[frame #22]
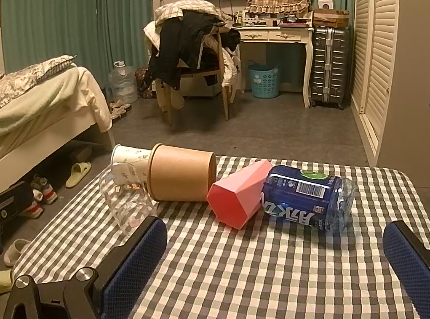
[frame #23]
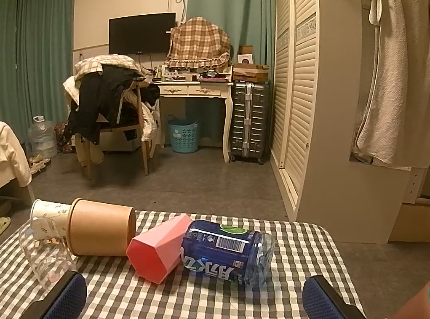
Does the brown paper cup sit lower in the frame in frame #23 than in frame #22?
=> yes
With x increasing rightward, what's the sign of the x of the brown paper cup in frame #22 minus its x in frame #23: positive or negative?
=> positive
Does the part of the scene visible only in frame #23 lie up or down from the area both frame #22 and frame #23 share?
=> up
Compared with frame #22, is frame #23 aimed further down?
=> no
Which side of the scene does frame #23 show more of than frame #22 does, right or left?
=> right
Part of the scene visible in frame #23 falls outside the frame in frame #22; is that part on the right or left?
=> right
